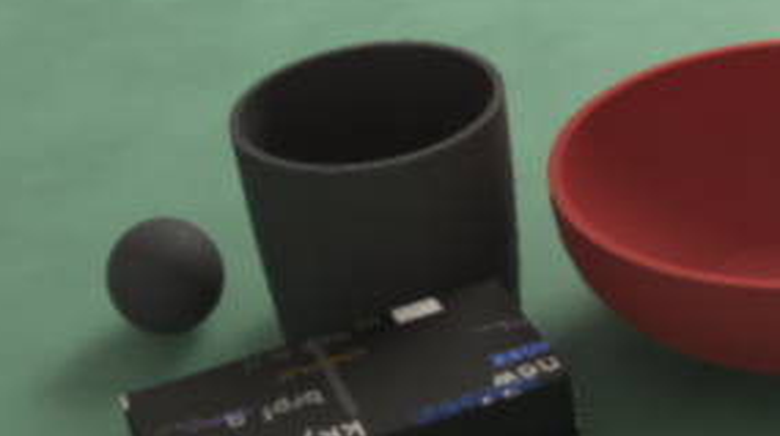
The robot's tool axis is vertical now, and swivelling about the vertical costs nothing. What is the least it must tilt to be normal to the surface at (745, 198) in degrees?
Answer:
37
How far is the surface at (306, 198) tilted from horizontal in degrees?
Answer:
90
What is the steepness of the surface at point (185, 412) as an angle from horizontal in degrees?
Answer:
0
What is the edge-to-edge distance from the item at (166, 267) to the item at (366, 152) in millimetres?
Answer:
17
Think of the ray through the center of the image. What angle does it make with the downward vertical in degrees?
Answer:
60
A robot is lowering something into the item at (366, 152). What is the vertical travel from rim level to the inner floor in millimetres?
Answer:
79
